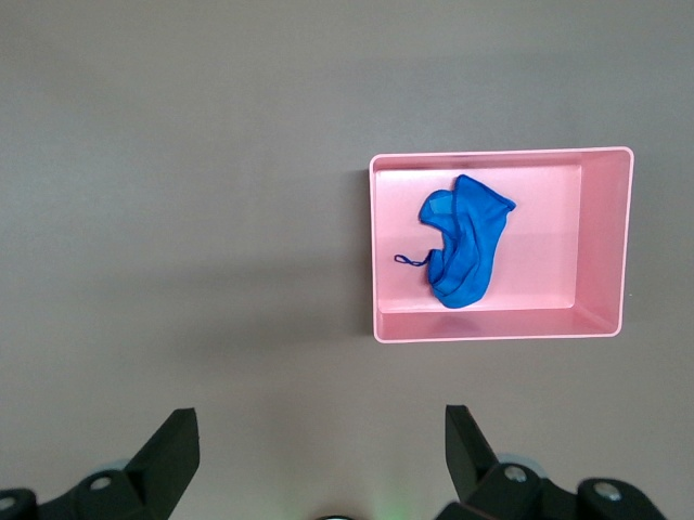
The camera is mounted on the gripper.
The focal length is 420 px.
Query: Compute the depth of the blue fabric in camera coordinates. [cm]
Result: The camera depth at the blue fabric is 60.2 cm.
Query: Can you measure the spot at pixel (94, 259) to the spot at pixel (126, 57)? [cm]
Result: A straight line from the spot at pixel (94, 259) to the spot at pixel (126, 57) would be 30.3 cm long.
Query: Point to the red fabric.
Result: I can't see the red fabric here.
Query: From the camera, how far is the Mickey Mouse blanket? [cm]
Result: I can't answer that: there isn't a Mickey Mouse blanket in the photo.
